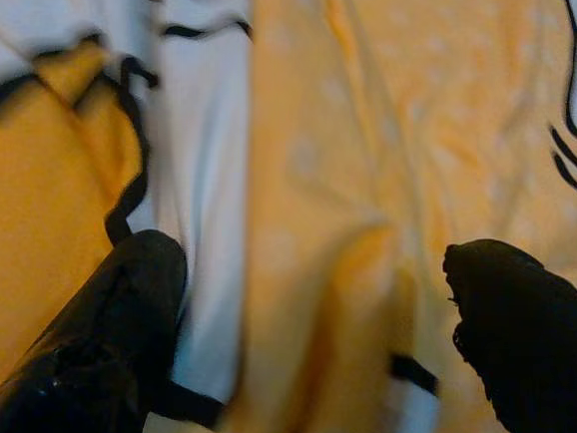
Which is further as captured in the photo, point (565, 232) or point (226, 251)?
point (565, 232)

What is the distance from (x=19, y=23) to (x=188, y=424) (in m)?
0.11

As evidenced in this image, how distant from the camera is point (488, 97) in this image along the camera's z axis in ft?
0.65

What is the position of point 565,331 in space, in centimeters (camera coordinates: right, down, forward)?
(4.6, 1.9, 6.7)

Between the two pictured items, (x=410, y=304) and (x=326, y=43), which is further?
(x=326, y=43)

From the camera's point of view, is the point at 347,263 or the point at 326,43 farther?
the point at 326,43

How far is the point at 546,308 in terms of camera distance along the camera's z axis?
0.07 metres

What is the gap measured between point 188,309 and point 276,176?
0.139ft

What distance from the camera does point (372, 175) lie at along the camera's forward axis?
0.14 meters

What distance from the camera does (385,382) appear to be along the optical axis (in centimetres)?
10.1

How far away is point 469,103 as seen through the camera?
18.9 cm

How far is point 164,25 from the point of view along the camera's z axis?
124 millimetres

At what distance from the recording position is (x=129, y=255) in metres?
0.08

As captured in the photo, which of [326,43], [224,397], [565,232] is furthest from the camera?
[565,232]

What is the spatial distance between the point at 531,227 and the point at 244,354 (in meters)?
0.15

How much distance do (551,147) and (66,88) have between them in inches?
8.44

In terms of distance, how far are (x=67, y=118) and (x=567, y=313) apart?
0.12 metres

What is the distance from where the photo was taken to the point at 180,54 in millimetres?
120

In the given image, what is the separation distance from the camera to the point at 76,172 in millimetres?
103

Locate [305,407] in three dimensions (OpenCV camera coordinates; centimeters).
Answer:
(0.4, 4.5, 9.6)

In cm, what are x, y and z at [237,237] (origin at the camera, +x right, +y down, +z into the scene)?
(-1.3, 0.5, 10.0)

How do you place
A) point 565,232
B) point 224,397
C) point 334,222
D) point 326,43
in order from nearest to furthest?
point 224,397 < point 334,222 < point 326,43 < point 565,232

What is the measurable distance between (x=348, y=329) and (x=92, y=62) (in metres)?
0.10
